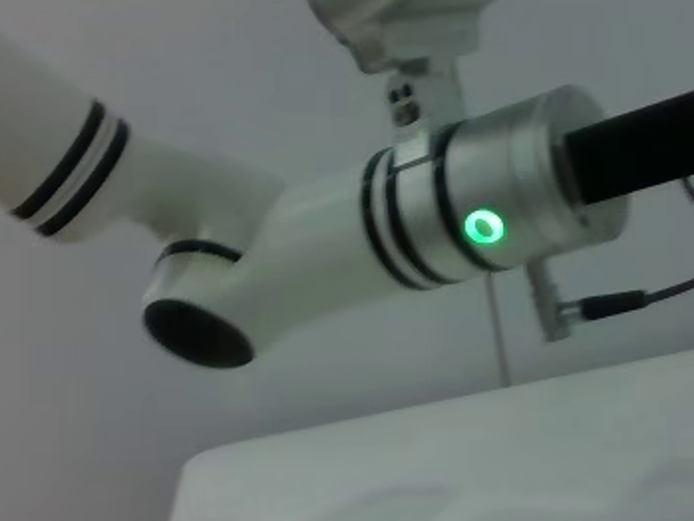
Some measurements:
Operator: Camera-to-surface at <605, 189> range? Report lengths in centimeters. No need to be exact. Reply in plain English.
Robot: It's roughly 38 cm from the lens.
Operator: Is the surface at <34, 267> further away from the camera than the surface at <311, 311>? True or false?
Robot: true
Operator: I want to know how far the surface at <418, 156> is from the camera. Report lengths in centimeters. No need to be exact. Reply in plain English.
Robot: Somewhere near 42 cm.
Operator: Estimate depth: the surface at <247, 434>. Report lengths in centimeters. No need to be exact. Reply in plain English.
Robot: 81 cm, roughly.
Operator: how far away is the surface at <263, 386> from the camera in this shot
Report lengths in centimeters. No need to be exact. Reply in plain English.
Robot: Depth: 81 cm.
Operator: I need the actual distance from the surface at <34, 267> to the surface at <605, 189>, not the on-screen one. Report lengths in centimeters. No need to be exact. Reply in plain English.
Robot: About 50 cm, straight-line.
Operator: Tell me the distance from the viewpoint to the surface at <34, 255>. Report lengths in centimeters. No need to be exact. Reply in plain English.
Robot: I'd say 78 cm.
